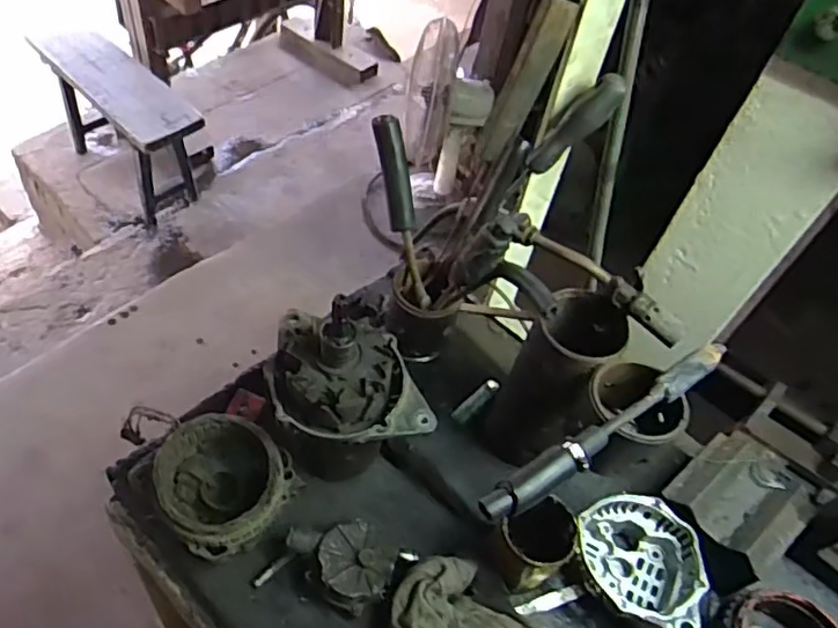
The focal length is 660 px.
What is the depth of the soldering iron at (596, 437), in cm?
56.2
